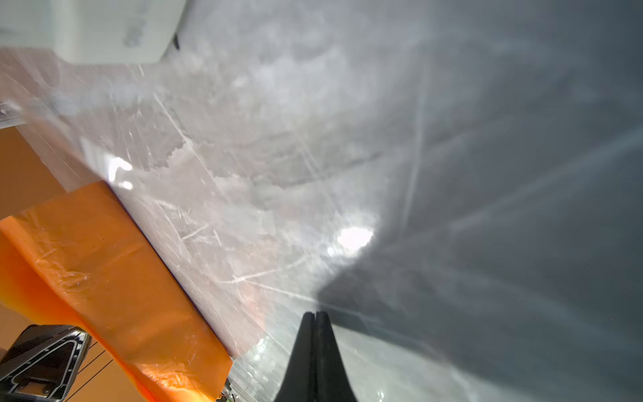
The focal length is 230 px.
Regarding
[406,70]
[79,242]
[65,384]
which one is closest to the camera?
[406,70]

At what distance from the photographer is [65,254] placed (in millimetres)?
200

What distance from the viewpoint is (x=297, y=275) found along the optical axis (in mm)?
96

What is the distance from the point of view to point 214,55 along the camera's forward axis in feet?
0.207

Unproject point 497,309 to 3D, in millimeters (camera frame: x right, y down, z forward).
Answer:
(41, 24, 51)

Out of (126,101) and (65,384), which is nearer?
(126,101)

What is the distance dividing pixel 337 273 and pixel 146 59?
0.090 meters

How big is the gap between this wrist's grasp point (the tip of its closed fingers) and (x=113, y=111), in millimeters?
152

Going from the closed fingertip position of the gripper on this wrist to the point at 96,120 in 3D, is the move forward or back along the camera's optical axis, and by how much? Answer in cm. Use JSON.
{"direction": "forward", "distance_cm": 5.9}

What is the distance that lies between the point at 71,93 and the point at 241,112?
181 millimetres

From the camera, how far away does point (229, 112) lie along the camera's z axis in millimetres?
71

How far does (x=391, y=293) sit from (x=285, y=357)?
0.443 ft

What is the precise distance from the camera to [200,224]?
13.3 cm

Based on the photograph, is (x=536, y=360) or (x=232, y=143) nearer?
(x=536, y=360)

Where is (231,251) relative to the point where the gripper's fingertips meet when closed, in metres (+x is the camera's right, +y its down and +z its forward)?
(-0.045, -0.021, 0.031)

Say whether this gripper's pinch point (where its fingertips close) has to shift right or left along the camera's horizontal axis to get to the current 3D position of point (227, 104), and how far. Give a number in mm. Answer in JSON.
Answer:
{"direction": "left", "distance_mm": 26}

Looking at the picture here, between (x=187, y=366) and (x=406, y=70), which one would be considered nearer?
(x=406, y=70)

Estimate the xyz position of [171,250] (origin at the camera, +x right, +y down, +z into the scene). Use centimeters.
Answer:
(-13.2, 4.8, 20.8)

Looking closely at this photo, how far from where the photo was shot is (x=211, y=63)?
0.214 feet

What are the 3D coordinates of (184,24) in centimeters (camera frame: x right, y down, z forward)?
(-3.7, -4.5, 6.4)

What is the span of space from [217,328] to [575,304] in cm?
31.1

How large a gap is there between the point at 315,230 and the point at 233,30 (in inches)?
2.21

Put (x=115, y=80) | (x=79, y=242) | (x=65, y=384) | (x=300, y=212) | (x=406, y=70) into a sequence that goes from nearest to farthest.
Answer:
(x=406, y=70), (x=300, y=212), (x=115, y=80), (x=79, y=242), (x=65, y=384)

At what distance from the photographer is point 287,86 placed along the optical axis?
54 millimetres

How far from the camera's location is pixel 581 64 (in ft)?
0.093

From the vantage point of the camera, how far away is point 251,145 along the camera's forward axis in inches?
2.86
